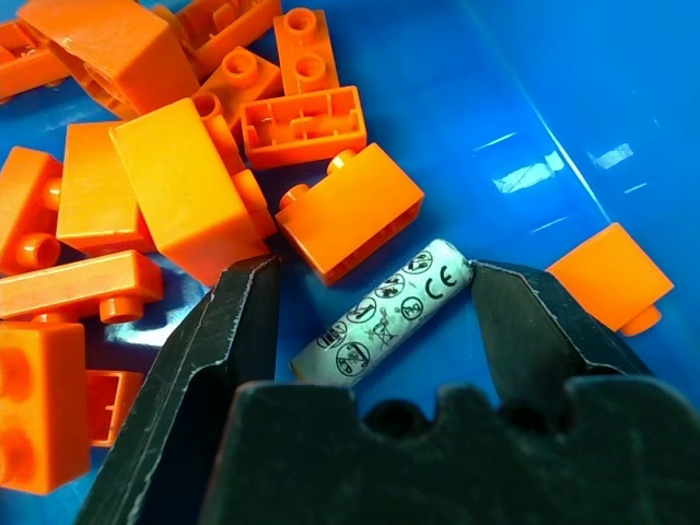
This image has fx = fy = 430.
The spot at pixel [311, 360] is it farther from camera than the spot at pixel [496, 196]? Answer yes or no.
no
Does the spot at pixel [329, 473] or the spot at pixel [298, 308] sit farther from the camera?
the spot at pixel [298, 308]
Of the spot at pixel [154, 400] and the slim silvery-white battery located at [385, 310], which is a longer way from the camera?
the slim silvery-white battery located at [385, 310]
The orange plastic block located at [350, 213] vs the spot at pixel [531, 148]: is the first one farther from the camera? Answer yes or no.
no
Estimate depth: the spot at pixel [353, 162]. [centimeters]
10.4cm
